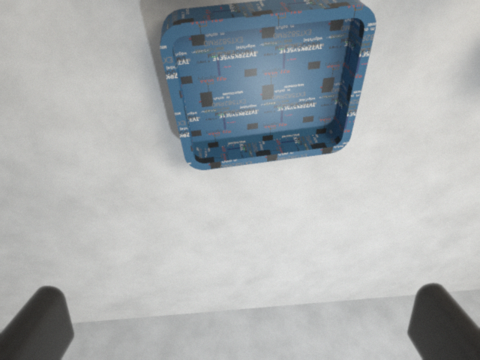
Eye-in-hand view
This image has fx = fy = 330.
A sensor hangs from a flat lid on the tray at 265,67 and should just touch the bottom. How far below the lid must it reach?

23 mm.

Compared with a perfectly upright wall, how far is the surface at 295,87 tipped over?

90°.

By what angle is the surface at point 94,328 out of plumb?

0°.

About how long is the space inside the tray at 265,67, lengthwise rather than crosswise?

149 mm.

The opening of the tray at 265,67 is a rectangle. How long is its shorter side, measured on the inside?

124 mm.

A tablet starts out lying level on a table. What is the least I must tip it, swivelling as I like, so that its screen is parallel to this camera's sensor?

45°.

